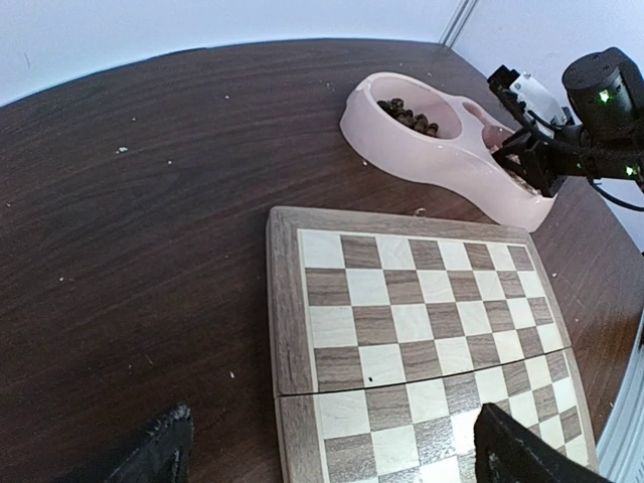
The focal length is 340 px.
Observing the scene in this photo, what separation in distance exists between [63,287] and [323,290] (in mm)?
199

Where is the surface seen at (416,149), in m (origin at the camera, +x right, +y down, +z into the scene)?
(0.088, -0.107, 0.335)

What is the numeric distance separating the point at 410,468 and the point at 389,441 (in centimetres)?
2.4

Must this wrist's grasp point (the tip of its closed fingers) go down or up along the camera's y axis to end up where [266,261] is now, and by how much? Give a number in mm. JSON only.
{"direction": "up", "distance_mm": 46}

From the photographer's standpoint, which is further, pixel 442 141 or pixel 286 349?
pixel 442 141

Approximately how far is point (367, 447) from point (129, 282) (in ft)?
0.660

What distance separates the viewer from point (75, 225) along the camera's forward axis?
0.741ft

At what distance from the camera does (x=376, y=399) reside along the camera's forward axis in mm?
204

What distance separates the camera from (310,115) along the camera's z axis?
14.81 inches

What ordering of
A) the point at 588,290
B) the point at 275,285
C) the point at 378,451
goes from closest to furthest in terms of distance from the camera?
1. the point at 378,451
2. the point at 275,285
3. the point at 588,290

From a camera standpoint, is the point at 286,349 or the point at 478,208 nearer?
the point at 286,349

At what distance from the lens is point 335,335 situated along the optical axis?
0.220m

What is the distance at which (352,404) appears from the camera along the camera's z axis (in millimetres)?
199

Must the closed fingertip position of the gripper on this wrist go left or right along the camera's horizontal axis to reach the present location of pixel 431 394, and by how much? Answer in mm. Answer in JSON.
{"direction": "right", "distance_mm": 68}

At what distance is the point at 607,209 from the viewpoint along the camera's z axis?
20.84 inches

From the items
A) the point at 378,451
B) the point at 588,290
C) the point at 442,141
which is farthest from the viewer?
the point at 588,290

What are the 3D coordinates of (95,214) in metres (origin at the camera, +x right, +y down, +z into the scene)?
(-0.198, -0.031, 0.236)

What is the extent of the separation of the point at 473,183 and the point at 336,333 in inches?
9.84

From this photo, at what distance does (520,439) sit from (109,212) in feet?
0.993

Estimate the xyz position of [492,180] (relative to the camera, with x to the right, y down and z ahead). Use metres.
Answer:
(0.182, -0.081, 0.349)

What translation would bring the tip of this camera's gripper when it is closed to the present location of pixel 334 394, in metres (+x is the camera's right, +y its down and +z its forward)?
(0.001, 0.036, 0.106)

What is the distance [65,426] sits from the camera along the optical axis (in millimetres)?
155

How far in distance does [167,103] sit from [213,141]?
8.8cm

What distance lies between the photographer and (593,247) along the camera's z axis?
432mm

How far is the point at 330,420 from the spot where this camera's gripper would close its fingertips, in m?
0.109

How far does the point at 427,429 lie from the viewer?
20.2cm

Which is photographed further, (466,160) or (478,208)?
(478,208)
